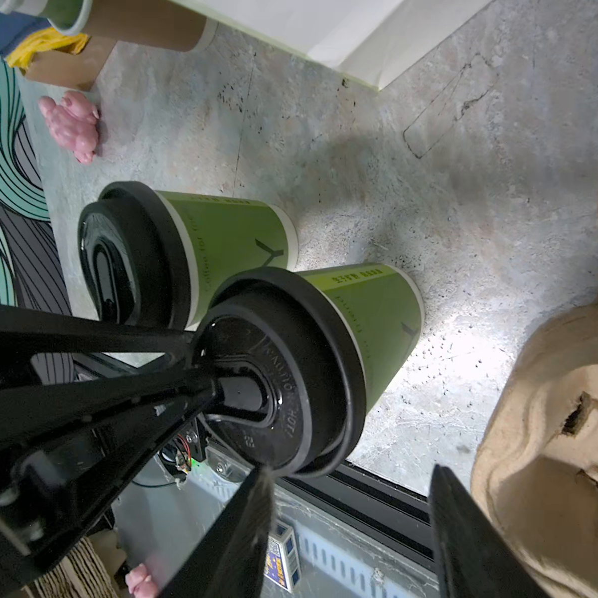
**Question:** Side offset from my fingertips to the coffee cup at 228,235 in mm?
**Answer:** left by 71mm

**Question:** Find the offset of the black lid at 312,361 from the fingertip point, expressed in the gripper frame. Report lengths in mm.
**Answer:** left by 11mm, then up by 13mm, then forward by 36mm

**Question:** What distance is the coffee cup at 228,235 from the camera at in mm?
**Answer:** 207mm

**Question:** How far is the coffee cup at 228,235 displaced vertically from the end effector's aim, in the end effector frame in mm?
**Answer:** up by 23mm

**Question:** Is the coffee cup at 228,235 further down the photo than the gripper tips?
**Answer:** no

